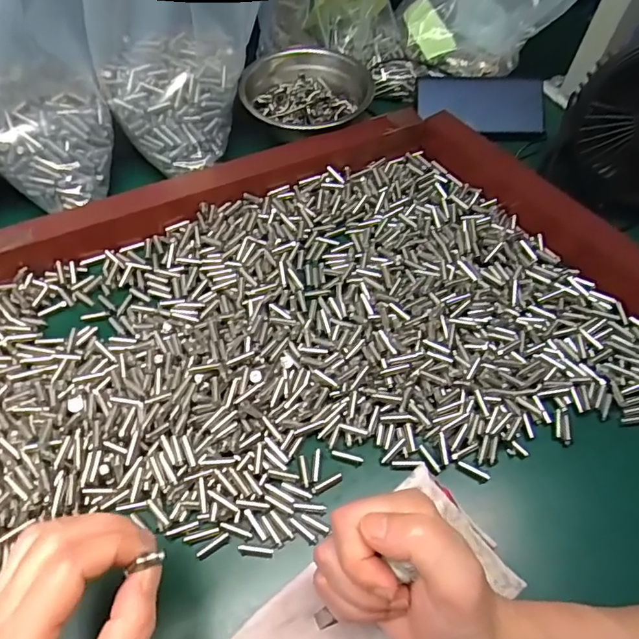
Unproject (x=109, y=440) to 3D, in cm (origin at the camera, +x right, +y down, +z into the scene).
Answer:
(-13.4, 7.7, 32.8)

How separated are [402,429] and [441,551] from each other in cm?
14.5

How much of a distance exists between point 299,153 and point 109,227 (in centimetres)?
17.5

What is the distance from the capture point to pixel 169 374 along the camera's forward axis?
1.168ft

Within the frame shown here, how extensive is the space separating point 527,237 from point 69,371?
0.375m

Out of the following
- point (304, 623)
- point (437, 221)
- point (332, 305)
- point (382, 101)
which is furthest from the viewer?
point (382, 101)

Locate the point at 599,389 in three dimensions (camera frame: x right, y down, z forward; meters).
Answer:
(0.196, 0.049, 0.360)

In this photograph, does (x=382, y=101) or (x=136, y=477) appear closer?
(x=136, y=477)

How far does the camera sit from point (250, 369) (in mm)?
354

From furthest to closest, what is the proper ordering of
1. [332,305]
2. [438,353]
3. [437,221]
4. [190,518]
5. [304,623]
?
[437,221] → [332,305] → [438,353] → [190,518] → [304,623]

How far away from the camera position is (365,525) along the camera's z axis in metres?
0.220

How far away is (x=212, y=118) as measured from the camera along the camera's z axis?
0.455 meters

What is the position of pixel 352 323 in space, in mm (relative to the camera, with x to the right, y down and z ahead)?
(25, 3, 390)

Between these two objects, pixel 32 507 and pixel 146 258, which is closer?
pixel 32 507

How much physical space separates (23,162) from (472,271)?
371 mm

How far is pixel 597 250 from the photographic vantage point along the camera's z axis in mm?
418

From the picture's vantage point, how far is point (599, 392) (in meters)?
0.359

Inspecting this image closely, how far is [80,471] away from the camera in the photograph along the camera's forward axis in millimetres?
319

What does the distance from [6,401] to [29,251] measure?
133 mm

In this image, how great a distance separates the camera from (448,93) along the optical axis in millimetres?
526

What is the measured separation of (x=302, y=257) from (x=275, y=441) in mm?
163

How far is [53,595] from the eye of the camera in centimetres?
19.7

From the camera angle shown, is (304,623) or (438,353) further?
(438,353)
